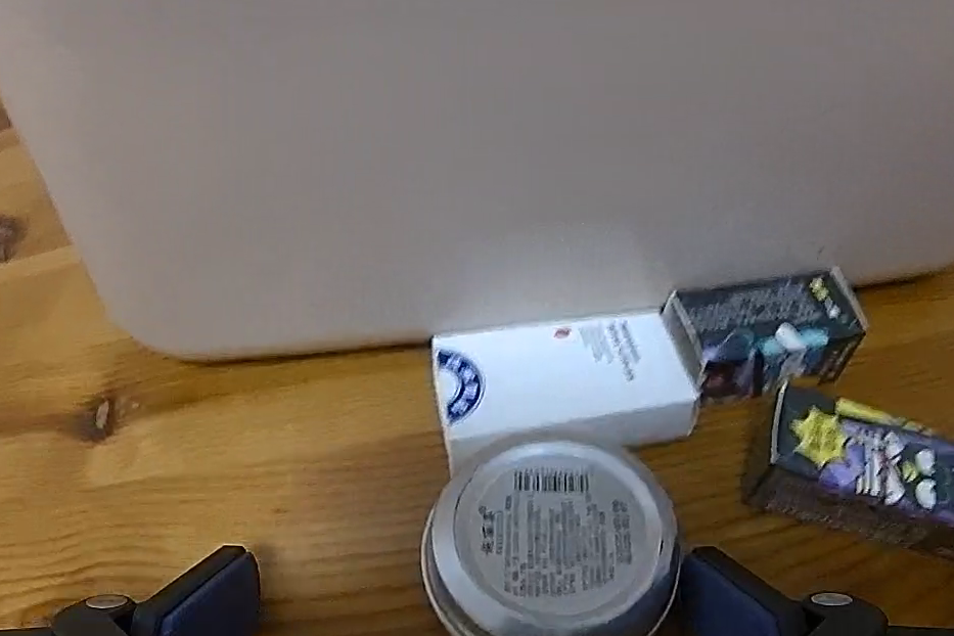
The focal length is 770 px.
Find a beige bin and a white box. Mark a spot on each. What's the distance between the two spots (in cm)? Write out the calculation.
Beige bin: at (397, 58), depth ≈ 12.0 cm
White box: at (612, 376), depth ≈ 17.9 cm
Gap in the image plane ≈ 7.0 cm
Depth gap = 17.9 - 12.0 = 5.9 cm
Distance = sqrt(gap in the image plane^2 + depth gap^2) = sqrt(7.0^2 + 5.9^2) = 9.2 cm
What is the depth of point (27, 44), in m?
0.108
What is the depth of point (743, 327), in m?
0.179
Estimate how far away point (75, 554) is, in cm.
16.4
